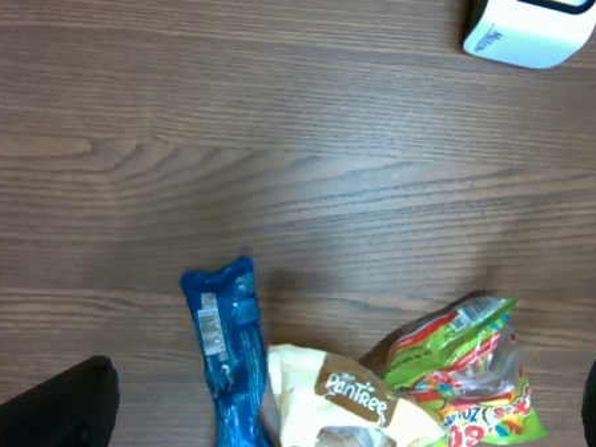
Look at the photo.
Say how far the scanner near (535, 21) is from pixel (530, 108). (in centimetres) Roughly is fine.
9 centimetres.

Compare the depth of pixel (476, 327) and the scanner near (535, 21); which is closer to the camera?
The scanner near (535, 21).

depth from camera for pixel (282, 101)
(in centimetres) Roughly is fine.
37 centimetres.

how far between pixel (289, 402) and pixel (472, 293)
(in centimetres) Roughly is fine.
19 centimetres.

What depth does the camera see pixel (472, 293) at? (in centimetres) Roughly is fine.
38 centimetres.

